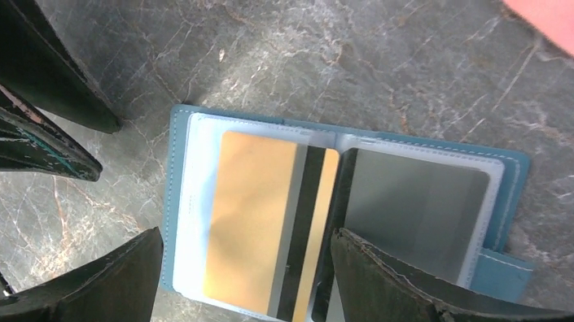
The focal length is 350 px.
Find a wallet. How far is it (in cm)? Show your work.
Location: (278, 180)
Edge pixels: (163, 209), (513, 257)
Size in the image = √((513 - 163)² + (257 - 209)²) = 353 px
Real size ≈ 16.1 cm
Distance from the camera = focal length × real size / size in the image = 350 × 16.1 / 353 = 16.0 cm
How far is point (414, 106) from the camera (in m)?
0.149
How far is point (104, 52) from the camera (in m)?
0.192
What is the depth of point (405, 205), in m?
0.145
